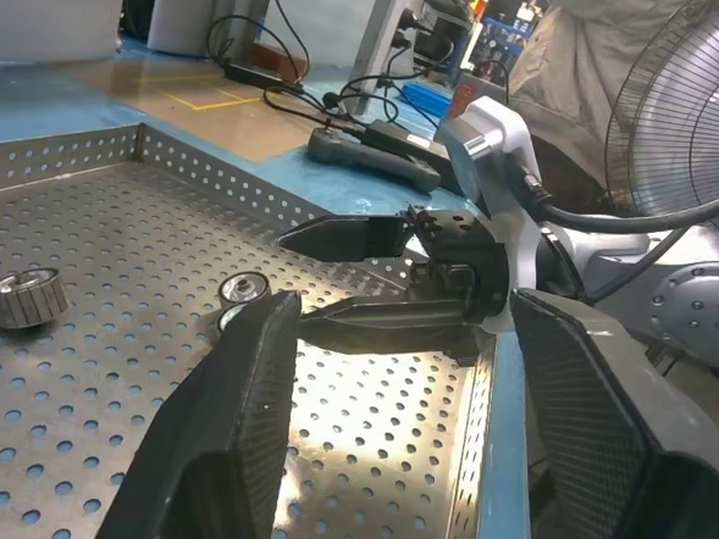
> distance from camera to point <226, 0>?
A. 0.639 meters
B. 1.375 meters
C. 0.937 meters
C
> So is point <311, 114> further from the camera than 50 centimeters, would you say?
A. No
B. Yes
B
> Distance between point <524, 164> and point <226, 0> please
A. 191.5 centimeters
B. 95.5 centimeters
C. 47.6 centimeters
B
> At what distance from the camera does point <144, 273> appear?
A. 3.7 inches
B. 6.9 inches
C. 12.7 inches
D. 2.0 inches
C
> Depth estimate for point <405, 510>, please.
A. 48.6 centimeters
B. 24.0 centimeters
B
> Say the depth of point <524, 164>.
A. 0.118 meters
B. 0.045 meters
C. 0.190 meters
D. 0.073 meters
C
